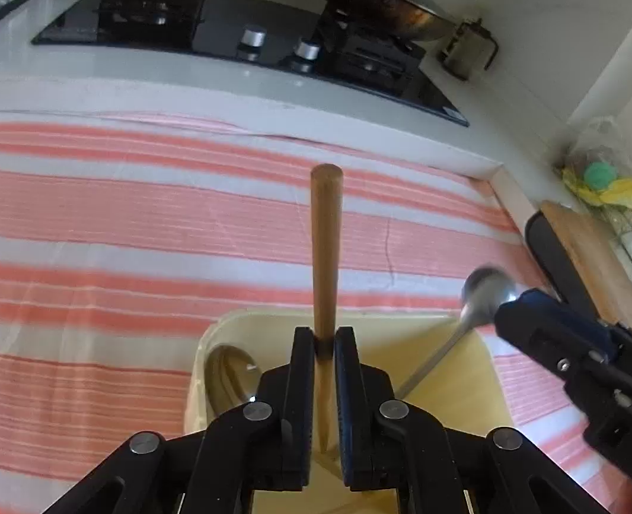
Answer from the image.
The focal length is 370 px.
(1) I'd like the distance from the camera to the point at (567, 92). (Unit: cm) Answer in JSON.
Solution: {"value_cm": 64.2}
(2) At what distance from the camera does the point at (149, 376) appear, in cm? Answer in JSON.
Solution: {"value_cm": 23.2}
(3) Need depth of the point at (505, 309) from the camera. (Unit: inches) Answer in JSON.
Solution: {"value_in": 5.5}
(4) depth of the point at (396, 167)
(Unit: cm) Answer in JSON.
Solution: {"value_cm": 52.7}
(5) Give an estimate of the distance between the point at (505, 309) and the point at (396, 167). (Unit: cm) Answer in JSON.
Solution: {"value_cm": 42.0}
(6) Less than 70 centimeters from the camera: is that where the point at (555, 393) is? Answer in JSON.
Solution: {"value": true}
